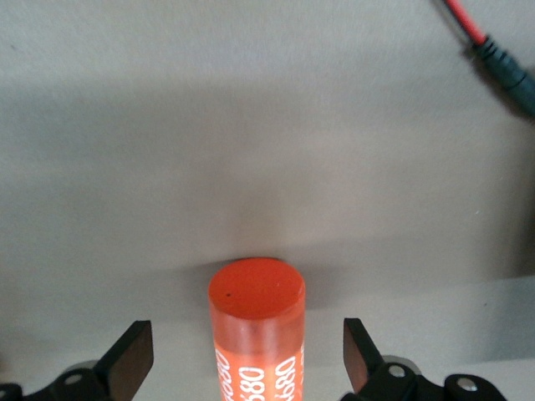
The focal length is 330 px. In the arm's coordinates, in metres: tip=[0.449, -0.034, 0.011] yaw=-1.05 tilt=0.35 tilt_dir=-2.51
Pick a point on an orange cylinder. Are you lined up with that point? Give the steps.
Orange cylinder: at (257, 322)
Going straight down, the gripper lands at: (249, 326)
Error right in the picture ≈ 0.003 m
Error up in the picture ≈ 0.020 m
Picture right, in the arm's axes = (cos(yaw), sin(yaw)) = (cos(-1.05), sin(-1.05)) = (0.498, -0.867)
Picture up, in the arm's axes = (-sin(yaw), cos(yaw)) = (0.867, 0.498)
Move = error right × picture right + error up × picture up = 0.003 × (0.498, -0.867) + 0.020 × (0.867, 0.498) = (0.019, 0.007) m
Target = tip + move = (0.449, -0.034) + (0.019, 0.007) = (0.468, -0.027) m
Length of the move = √(0.019² + 0.007²) = 0.02025 m
Lined up (within 0.02 m)? 0.02025 ≥ 0.02, so no
